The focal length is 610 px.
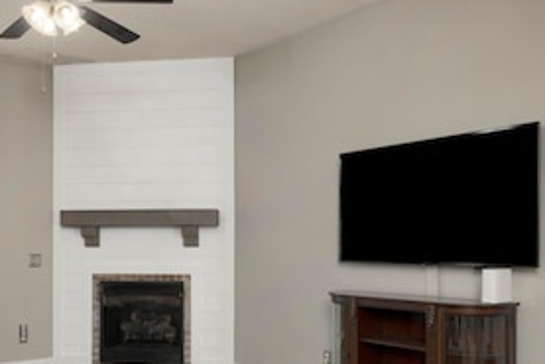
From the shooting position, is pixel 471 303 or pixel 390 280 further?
pixel 390 280

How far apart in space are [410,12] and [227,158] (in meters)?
2.08

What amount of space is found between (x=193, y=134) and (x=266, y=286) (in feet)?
5.15

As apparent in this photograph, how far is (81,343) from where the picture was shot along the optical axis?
18.1 ft

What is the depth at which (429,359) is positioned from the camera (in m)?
3.60

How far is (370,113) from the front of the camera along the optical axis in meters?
4.63

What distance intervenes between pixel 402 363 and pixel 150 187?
2.82 m

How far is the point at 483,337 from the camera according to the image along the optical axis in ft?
11.8

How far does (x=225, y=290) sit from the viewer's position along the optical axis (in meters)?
5.59

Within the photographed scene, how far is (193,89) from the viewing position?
5.78 m

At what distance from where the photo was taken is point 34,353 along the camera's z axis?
5396 millimetres

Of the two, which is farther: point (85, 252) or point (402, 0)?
point (85, 252)

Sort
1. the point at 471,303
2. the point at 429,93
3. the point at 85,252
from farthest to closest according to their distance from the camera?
the point at 85,252, the point at 429,93, the point at 471,303

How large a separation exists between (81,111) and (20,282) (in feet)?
5.61

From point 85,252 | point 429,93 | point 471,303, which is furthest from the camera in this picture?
point 85,252

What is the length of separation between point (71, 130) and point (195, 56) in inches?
53.9

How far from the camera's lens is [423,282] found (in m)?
4.17

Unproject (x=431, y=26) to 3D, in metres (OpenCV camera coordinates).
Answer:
(1.02, -1.00, 4.30)

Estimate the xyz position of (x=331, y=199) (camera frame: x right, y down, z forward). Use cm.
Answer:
(44, 15, 485)

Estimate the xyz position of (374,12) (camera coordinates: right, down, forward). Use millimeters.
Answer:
(708, -1194, 4668)

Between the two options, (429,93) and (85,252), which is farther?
(85,252)

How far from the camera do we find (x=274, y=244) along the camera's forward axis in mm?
5278

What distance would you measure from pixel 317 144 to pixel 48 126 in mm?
2597
